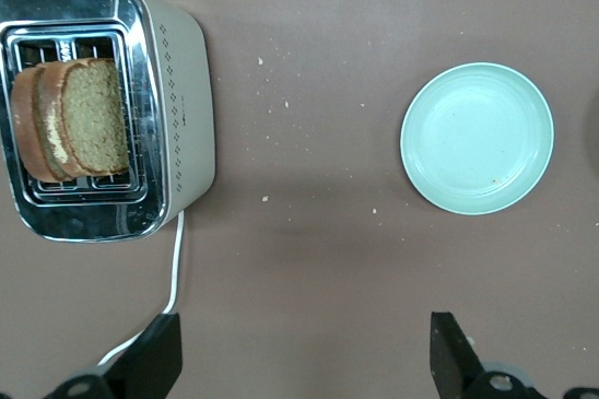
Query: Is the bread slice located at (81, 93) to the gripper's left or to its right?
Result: left
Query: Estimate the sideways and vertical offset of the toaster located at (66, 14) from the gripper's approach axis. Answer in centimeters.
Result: 22.7 cm to the left / 17.3 cm up
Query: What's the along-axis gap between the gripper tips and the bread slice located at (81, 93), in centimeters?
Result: 20.8 cm
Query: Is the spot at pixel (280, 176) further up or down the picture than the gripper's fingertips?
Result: up
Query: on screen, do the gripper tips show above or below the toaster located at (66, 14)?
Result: below
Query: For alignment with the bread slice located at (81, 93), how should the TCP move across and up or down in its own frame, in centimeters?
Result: 20.8 cm to the left / 10.3 cm up
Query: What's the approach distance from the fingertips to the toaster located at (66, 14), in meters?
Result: 0.223 m
